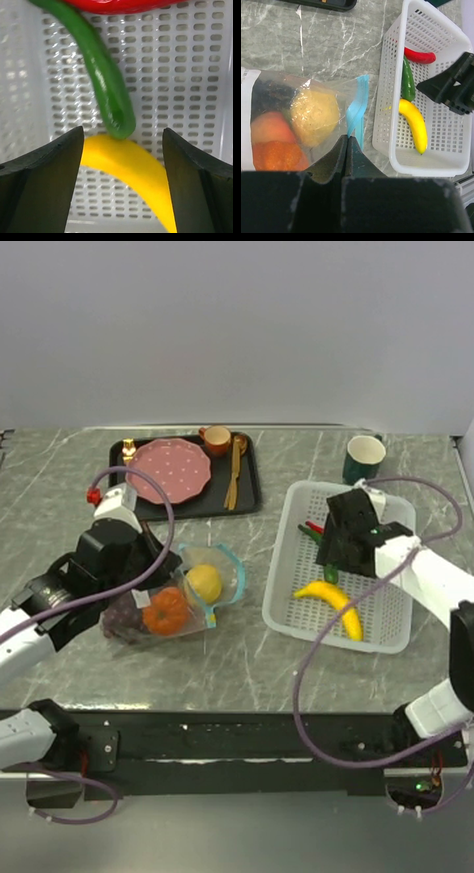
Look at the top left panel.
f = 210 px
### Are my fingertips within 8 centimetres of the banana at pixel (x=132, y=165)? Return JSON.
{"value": true}

